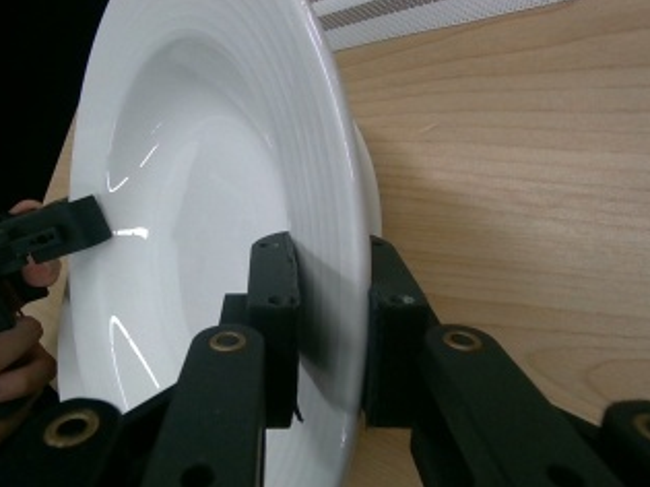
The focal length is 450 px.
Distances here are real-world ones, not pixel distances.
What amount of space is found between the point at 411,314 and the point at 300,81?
4.6cm

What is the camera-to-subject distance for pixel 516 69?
180 millimetres

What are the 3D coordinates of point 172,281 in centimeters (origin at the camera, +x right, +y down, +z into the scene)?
(-7.2, 1.8, 20.4)

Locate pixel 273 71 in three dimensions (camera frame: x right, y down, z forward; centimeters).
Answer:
(-1.1, -3.5, 9.0)

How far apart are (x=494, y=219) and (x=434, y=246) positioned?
0.078ft

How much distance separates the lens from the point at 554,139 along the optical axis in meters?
0.165

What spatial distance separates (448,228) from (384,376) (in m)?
0.114

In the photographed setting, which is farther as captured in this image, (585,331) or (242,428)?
(585,331)

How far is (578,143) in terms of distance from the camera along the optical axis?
0.160 metres

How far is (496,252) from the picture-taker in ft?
0.546

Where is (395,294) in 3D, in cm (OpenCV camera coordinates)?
(1.2, 0.8, 7.7)

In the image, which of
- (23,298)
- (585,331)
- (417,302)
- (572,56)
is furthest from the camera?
(23,298)

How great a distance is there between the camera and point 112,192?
22.2 cm

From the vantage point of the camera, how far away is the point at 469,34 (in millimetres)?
196

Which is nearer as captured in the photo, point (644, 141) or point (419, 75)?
point (644, 141)

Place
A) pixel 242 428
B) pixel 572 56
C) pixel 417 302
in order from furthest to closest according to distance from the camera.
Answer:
pixel 572 56 → pixel 417 302 → pixel 242 428

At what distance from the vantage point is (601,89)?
0.525 feet

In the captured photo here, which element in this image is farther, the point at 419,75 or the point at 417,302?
the point at 419,75

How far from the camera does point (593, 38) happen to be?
0.545ft

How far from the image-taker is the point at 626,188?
0.486ft

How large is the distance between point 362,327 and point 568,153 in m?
0.121

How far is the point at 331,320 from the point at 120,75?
16.8 cm

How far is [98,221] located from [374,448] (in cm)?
16.4
